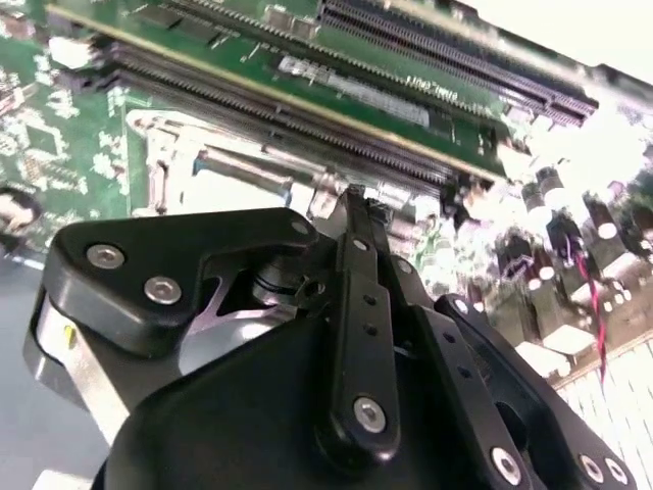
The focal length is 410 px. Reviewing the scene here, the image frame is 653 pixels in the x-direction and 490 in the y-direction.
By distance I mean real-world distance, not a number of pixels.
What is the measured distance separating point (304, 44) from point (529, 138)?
83 mm

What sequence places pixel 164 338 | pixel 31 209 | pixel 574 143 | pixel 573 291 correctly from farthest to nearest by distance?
pixel 31 209, pixel 573 291, pixel 574 143, pixel 164 338

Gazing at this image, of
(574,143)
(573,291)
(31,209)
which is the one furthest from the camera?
(31,209)

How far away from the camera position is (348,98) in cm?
11.7

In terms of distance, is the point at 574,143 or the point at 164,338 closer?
the point at 164,338

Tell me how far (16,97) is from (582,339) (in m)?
0.254

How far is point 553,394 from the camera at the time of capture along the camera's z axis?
9.4cm

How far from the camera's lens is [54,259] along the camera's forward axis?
0.069m

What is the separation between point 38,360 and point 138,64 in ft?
0.355

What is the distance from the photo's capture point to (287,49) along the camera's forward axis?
129 millimetres

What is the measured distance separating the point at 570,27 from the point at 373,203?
0.104 metres

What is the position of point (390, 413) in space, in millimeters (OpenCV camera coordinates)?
(10, 27, 64)

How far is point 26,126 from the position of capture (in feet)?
0.570

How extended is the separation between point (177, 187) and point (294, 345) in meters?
0.120

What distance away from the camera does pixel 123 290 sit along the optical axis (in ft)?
0.223

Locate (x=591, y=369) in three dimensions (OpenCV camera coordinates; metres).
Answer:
(0.112, 0.053, 0.168)

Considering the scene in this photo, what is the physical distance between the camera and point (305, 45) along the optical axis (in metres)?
0.130

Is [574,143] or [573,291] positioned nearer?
[574,143]

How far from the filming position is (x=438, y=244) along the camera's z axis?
0.179m

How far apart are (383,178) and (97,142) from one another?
12.3cm

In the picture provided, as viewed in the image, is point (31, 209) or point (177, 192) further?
point (31, 209)

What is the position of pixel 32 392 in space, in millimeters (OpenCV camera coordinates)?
(-144, 74, 197)

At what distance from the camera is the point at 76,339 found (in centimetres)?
7.0
